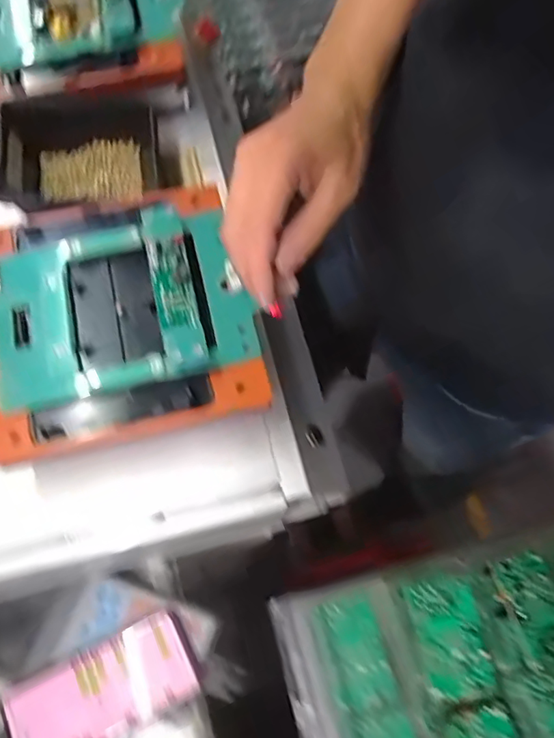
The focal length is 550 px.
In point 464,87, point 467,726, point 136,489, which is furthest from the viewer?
point 467,726

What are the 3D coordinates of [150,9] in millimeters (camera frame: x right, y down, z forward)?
(-126, -356, 559)

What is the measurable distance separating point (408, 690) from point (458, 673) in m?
0.072

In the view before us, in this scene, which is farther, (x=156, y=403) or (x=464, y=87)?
(x=156, y=403)

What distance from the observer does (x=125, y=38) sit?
0.511 metres

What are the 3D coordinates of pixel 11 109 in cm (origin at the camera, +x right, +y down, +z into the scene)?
(-23.6, -23.0, 49.1)

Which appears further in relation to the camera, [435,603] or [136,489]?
[435,603]

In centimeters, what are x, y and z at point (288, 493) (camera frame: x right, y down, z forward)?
(0.9, 9.8, 42.0)

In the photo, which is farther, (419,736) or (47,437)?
(419,736)

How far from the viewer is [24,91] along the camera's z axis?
1.648ft

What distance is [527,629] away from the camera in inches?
20.03

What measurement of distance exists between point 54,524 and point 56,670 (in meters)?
0.162

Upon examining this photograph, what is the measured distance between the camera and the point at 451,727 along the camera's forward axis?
18.76 inches

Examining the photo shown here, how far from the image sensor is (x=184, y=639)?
0.484m

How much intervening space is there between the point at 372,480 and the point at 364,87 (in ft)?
3.177

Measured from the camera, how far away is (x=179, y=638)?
0.482 meters

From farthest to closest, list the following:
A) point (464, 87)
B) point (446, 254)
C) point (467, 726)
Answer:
point (467, 726)
point (446, 254)
point (464, 87)

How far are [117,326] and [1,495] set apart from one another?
0.514 feet

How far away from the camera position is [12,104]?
49.0 cm

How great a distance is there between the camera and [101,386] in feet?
1.251

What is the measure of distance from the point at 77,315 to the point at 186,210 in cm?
12.0

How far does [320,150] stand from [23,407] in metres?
0.259

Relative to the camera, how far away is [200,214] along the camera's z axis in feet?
1.441
